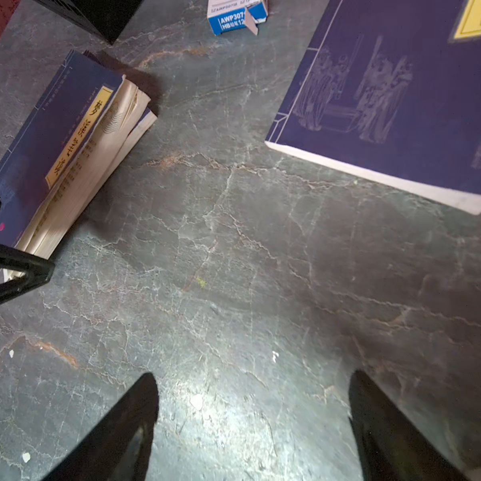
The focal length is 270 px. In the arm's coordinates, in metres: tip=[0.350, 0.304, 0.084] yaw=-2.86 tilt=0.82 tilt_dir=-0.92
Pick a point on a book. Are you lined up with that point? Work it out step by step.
Book: at (45, 158)
Going straight down, the gripper lands at: (295, 363)
Gap right in the picture ≈ -0.219 m
Gap up in the picture ≈ 0.154 m
Picture right, in the arm's axes = (cos(yaw), sin(yaw)) = (cos(-2.86), sin(-2.86)) = (-0.961, -0.278)
Picture up, in the arm's axes = (-sin(yaw), cos(yaw)) = (0.278, -0.961)
Move = gap right * picture right + gap up * picture up = -0.219 * (-0.961, -0.278) + 0.154 * (0.278, -0.961) = (0.253, -0.087) m
New position = tip + move = (0.350, 0.304) + (0.253, -0.087) = (0.603, 0.217) m
Length of the move = sqrt(0.253^2 + (-0.087)^2) = 0.268 m
Lined up (within 0.02 m)? 0.268 >= 0.02, so no
